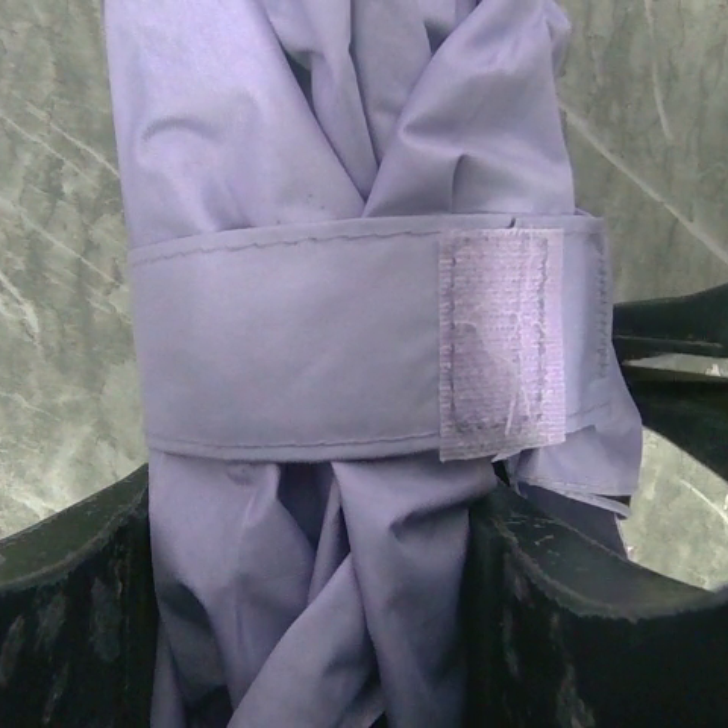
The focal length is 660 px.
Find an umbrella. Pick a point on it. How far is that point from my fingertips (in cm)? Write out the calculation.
Where the fingertips would meet: pixel (326, 445), depth ≈ 14.9 cm
Umbrella: pixel (319, 169), depth ≈ 8.2 cm
Ahead = object depth - fingertip depth = 8.2 - 14.9 = -6.7 cm
Right of the fingertips ≈ 0.2 cm
Down from the fingertips ≈ -4.2 cm
Straight-line distance = sqrt(ahead^2 + right^2 + down^2) = sqrt((-6.7)^2 + 0.2^2 + (-4.2)^2) = 7.9 cm
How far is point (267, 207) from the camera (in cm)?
8.3
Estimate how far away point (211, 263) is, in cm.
8.5
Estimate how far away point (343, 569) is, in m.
0.09
